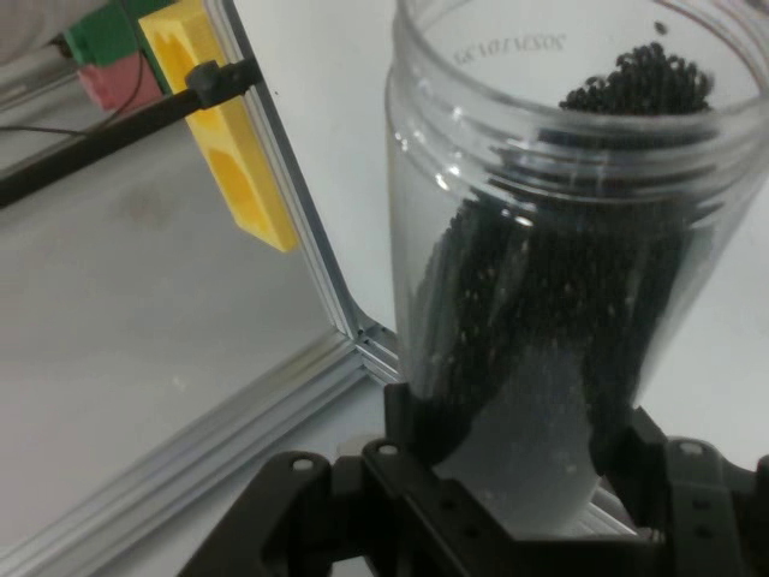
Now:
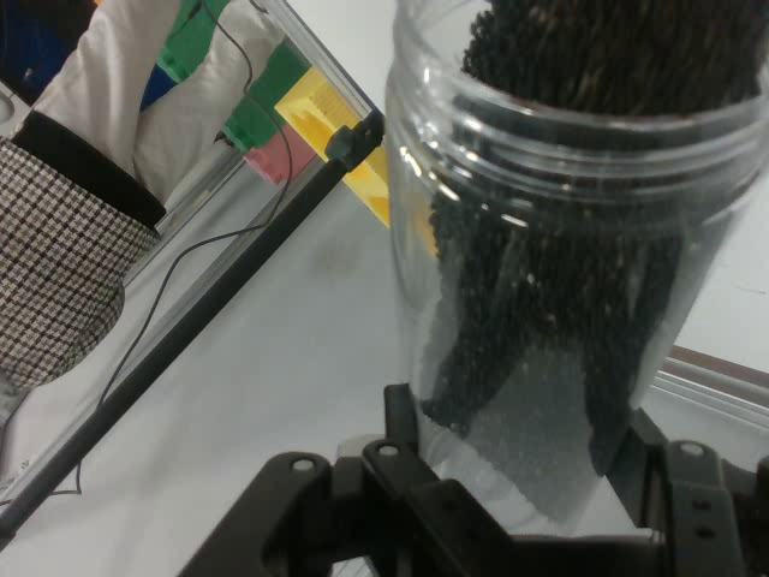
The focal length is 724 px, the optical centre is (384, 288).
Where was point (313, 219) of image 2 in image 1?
[135, 158]
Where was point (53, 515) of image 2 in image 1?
out of view
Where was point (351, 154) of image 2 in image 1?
[212, 91]
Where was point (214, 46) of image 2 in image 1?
out of view
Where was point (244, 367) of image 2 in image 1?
[7, 286]
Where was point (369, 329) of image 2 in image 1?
[162, 286]
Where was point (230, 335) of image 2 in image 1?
[1, 249]
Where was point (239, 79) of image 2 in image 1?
out of view
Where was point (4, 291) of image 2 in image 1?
out of view
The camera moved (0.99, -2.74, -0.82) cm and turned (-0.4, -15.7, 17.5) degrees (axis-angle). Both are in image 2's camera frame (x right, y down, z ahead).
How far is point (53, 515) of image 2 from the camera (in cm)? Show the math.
Same point in image 1: out of view, so can't triangulate
Estimated depth ≈ 174.3 cm
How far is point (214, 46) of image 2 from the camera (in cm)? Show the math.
Same point in image 1: out of view, so can't triangulate
Estimated depth ≈ 207.9 cm
